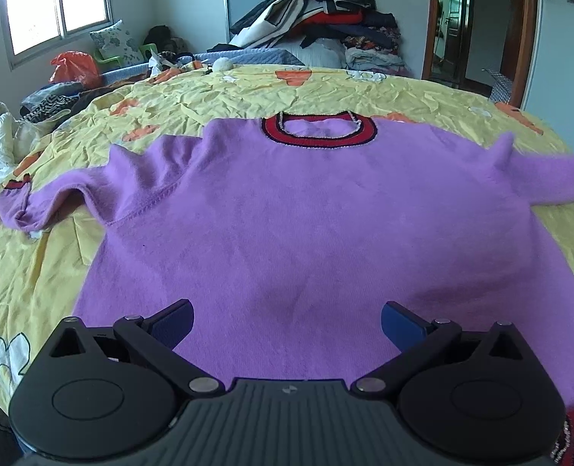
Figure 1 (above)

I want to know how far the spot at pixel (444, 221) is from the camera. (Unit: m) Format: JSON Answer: {"estimate_m": 0.245}
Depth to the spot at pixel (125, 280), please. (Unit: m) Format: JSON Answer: {"estimate_m": 0.212}
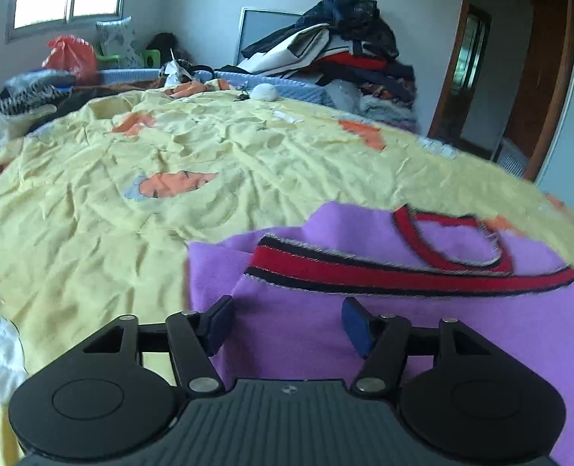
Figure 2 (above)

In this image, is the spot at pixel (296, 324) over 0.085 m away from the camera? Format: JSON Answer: {"estimate": true}
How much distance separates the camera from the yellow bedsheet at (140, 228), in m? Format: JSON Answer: {"estimate_m": 0.208}
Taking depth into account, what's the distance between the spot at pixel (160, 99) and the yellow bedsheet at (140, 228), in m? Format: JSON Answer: {"estimate_m": 0.411}
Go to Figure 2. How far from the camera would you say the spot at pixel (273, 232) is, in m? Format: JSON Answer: {"estimate_m": 0.222}
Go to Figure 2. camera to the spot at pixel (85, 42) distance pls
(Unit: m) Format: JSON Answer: {"estimate_m": 0.857}
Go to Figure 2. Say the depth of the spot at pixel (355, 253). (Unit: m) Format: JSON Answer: {"estimate_m": 0.210}
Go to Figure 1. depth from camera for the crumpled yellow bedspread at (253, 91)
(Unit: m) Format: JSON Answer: {"estimate_m": 0.542}
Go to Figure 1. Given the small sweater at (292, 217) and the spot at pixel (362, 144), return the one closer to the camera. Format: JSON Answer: {"estimate": "small sweater at (292, 217)"}
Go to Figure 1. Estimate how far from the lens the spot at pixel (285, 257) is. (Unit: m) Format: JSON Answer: {"estimate_m": 0.224}
